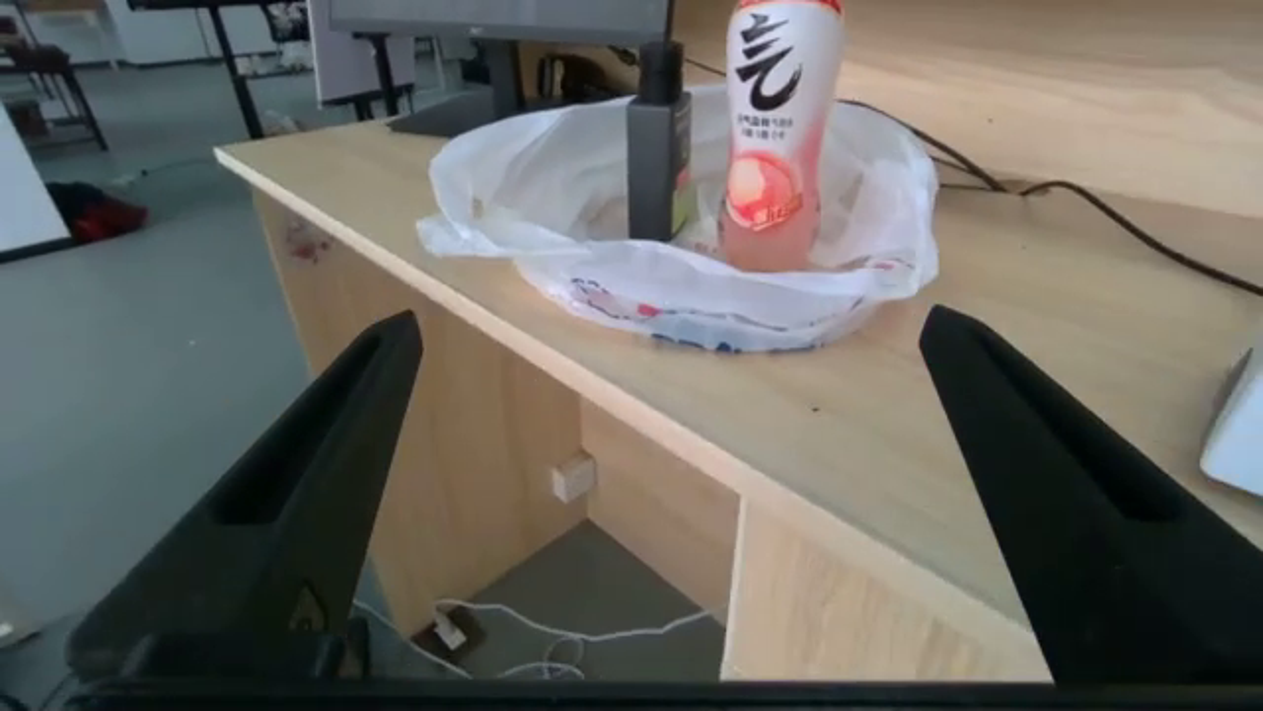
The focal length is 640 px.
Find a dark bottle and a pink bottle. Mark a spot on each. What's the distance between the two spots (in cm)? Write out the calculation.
Dark bottle: at (658, 160), depth ≈ 47.2 cm
Pink bottle: at (776, 137), depth ≈ 39.1 cm
Difference across the image ≈ 6.9 cm
Depth difference = 47.2 − 39.1 = 8.1 cm
Distance = √(difference across the image² + depth difference²) = √(6.9² + 8.1²) = 10.6 cm
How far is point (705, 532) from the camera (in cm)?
116.1
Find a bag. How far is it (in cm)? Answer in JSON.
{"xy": [867, 236], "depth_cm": 41.3}
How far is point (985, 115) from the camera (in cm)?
59.6
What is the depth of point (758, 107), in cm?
38.6
